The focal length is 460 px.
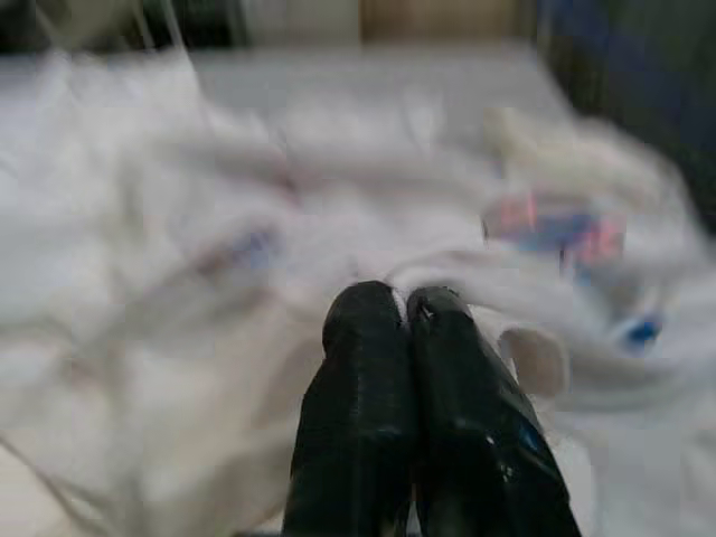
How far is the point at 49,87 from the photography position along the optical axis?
382 millimetres

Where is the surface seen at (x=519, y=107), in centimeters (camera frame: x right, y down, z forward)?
(13.8, -14.5, 38.9)

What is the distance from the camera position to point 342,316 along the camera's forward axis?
0.078m

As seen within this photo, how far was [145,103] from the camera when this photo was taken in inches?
14.90

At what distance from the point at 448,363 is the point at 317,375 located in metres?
0.019

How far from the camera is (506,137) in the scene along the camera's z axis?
329 millimetres

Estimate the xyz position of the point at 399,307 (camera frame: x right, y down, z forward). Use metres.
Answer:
(0.007, 0.006, 0.086)

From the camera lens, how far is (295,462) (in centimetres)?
5.9

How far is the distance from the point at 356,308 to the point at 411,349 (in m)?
0.012

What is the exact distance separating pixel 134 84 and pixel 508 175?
333 millimetres

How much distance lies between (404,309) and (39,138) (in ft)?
1.235

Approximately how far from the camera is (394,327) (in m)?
0.076

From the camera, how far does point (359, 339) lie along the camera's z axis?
2.72 inches

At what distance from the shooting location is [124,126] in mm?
315

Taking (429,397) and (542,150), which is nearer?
(429,397)

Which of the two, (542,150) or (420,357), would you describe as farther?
(542,150)

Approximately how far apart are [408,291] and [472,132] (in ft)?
0.959

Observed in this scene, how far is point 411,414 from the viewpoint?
0.061 m

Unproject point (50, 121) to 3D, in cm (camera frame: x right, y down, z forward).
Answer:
(-24.5, -12.2, 35.3)
